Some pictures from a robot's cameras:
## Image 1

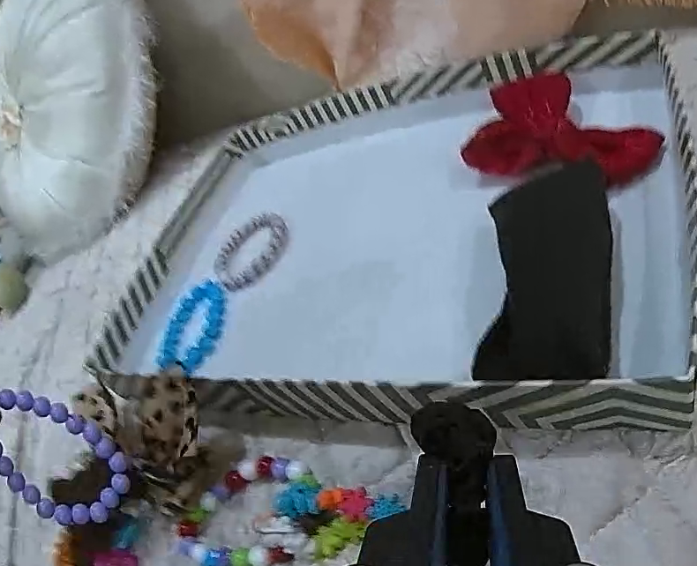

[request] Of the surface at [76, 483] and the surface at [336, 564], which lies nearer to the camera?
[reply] the surface at [336, 564]
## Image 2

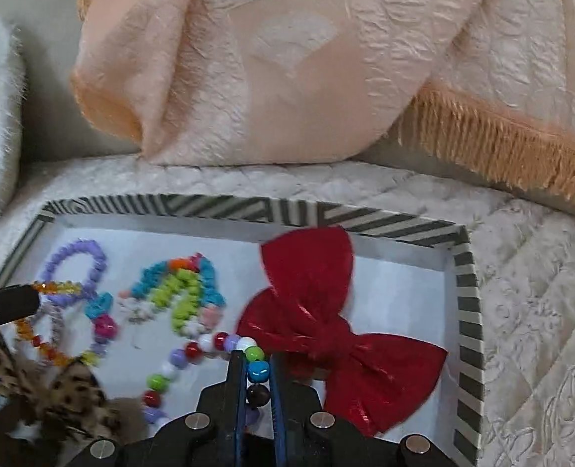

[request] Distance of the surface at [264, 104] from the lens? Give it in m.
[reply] about 0.221 metres
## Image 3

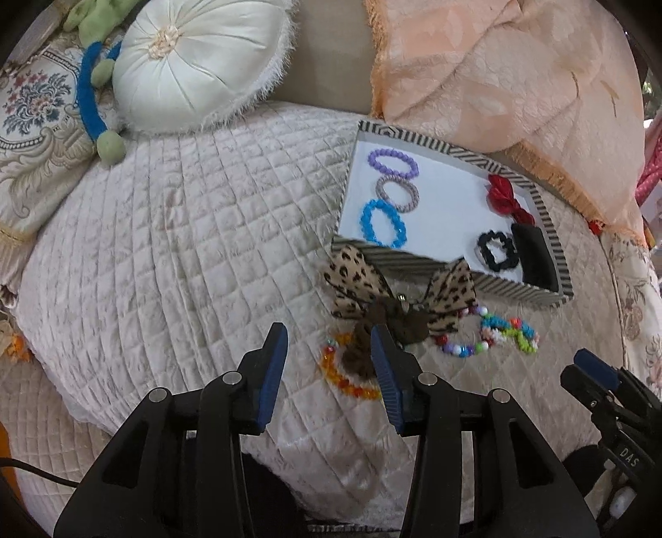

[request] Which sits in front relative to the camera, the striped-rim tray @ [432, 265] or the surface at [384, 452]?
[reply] the surface at [384, 452]
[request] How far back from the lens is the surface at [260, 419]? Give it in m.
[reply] about 0.066 metres
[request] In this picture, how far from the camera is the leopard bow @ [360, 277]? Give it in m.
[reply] about 0.207 metres
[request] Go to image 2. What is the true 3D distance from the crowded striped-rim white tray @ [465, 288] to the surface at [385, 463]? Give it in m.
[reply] about 0.097 metres
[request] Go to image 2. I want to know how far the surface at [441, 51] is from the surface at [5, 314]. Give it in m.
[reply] about 0.287 metres
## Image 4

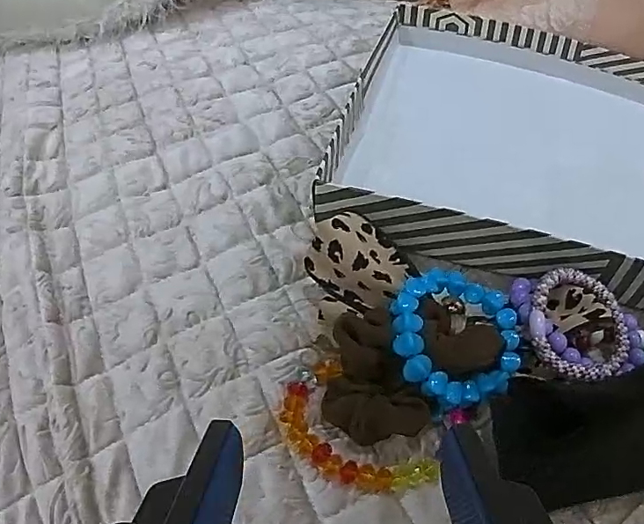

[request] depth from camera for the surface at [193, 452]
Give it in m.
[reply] about 0.203 metres
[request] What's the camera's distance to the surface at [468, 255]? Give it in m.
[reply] about 0.257 metres
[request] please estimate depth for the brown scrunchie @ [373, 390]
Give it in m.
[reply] about 0.199 metres
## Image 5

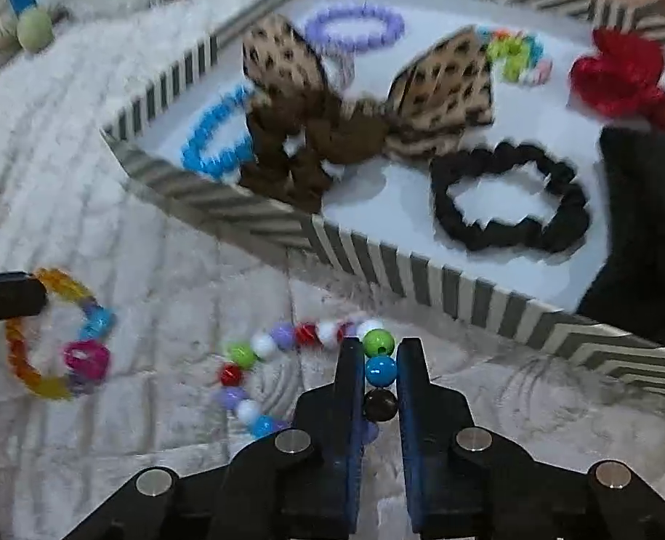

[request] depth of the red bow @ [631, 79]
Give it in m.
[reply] about 0.184 metres
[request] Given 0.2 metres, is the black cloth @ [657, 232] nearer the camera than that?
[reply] yes
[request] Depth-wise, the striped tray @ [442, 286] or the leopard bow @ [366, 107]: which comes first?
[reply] the striped tray
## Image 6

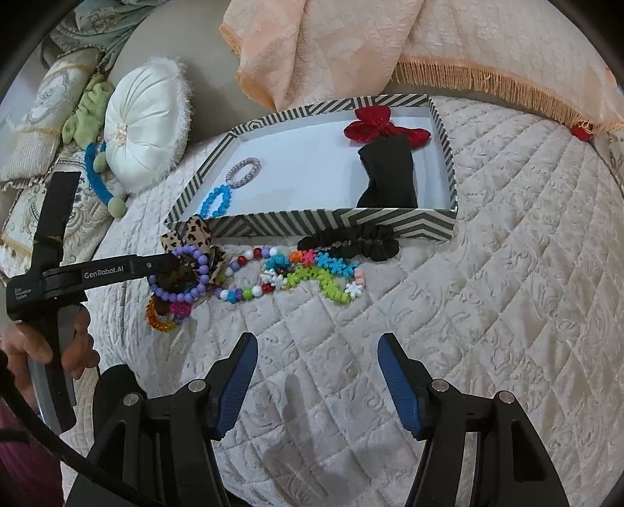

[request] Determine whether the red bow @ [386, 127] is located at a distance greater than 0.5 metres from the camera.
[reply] no
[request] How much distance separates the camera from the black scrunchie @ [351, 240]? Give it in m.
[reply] about 0.180 metres
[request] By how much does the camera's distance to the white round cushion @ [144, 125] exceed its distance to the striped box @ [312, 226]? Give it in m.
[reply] about 0.170 metres
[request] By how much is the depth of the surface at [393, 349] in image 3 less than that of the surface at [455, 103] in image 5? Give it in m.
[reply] 0.091 metres
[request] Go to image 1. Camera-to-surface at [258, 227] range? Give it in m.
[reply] about 0.373 metres
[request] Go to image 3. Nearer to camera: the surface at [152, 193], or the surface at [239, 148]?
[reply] the surface at [152, 193]
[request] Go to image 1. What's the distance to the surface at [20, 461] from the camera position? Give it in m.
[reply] about 0.371 metres
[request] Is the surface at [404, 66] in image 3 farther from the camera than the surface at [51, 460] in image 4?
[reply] yes
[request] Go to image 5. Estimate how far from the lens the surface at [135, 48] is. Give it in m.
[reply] about 0.366 metres
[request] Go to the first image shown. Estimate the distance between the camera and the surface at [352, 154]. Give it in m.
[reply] about 0.375 metres
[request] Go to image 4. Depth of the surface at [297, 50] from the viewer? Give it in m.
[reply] about 0.417 metres
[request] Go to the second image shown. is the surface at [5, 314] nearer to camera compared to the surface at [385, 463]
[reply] no
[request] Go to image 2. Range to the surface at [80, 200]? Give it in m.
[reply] about 0.208 metres
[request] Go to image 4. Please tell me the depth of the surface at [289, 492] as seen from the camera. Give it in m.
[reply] about 0.191 metres
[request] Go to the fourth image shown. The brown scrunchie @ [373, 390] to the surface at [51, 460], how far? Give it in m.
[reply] about 0.141 metres
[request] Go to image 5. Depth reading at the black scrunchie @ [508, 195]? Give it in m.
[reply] about 0.186 metres
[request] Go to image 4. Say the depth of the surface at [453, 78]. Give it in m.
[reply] about 0.378 metres
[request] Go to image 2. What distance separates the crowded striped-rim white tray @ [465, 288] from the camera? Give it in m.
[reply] about 0.128 metres
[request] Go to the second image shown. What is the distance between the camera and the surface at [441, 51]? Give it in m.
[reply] about 0.143 metres
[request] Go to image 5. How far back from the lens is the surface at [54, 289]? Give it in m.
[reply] about 0.203 metres
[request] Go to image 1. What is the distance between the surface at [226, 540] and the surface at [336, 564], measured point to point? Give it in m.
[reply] about 0.061 metres
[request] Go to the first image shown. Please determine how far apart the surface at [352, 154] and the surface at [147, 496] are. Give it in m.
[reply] about 0.254 metres
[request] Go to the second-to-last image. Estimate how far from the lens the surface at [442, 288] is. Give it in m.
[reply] about 0.146 metres
